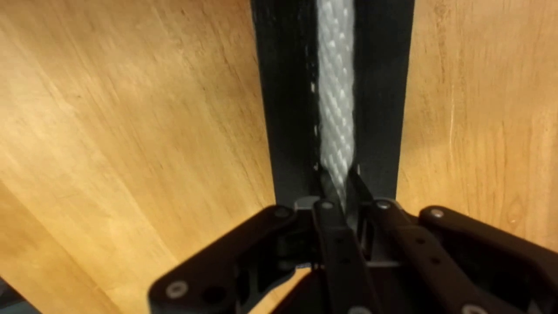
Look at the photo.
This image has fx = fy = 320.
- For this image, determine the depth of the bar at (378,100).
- 15.3 cm.
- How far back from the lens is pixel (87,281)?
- 27.8 cm.
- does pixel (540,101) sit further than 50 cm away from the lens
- Nope.
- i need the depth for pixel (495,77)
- 20.7 cm.
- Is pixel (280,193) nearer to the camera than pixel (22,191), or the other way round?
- Pixel (280,193).
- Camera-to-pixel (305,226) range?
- 12.2 cm.
